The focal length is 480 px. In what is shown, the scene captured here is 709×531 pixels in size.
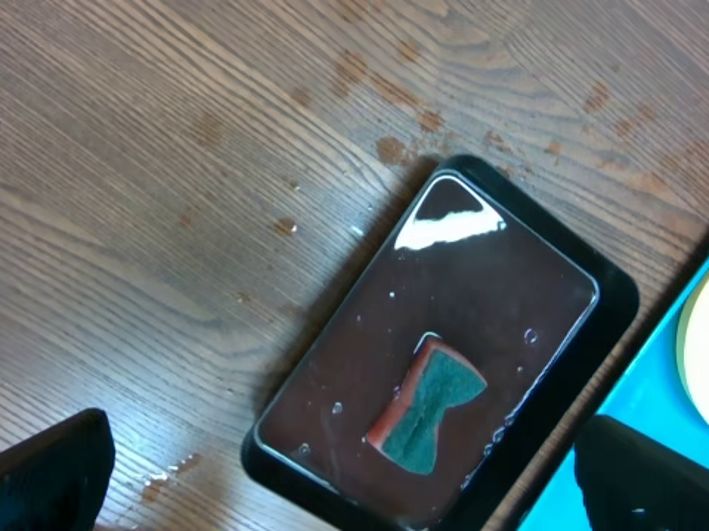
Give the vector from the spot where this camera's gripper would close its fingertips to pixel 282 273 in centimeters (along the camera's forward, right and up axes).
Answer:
(25.8, -5.0, 2.8)

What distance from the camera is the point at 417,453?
0.376 metres

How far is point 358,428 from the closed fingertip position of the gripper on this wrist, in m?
0.290

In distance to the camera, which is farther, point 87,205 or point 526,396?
point 526,396

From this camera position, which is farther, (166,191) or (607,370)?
(607,370)

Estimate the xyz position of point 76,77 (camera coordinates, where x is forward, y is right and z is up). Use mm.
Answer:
(320, -189, 128)

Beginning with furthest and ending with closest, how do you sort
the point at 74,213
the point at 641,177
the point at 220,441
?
the point at 641,177 → the point at 220,441 → the point at 74,213

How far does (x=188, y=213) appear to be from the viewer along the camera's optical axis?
339 millimetres

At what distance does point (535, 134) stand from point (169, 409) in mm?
345

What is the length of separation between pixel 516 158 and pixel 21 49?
35.6 centimetres

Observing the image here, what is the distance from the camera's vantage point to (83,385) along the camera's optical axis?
13.40 inches

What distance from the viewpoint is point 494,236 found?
14.56 inches

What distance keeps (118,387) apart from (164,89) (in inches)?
8.47

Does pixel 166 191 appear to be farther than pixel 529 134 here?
No

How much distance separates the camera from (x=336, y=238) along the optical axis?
356 mm

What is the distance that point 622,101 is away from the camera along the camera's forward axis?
0.377 metres

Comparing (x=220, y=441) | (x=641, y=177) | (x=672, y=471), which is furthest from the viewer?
(x=641, y=177)

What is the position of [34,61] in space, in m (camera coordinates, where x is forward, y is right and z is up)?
(0.315, -0.215, 0.137)

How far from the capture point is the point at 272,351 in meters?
0.358

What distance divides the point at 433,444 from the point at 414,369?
0.214 ft

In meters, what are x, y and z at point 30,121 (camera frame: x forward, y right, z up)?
(0.318, -0.220, 0.098)

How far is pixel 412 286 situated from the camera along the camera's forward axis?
365 mm

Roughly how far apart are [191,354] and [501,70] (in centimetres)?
31.4

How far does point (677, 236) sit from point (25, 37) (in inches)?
20.01

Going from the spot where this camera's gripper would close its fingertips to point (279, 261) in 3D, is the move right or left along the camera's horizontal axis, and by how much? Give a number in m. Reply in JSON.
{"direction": "left", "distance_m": 0.052}

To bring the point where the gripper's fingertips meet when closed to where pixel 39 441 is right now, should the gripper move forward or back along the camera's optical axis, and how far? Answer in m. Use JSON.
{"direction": "back", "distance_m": 0.020}

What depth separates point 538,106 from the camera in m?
0.368
